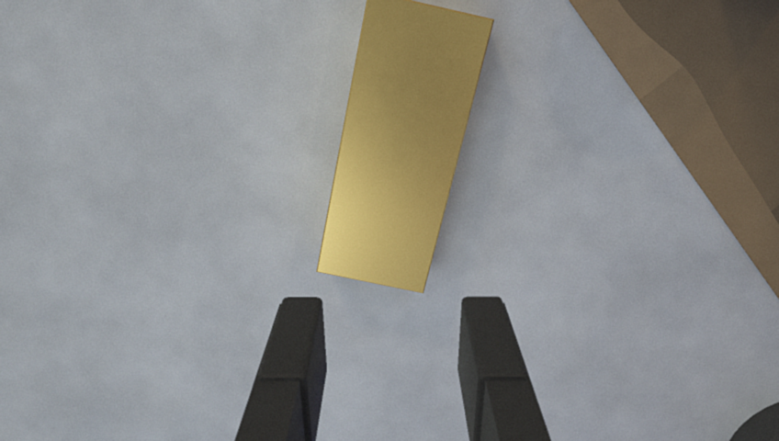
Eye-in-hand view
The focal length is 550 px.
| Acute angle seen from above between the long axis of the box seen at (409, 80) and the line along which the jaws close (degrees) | 78° |
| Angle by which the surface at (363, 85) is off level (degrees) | 0° |
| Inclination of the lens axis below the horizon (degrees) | 71° |
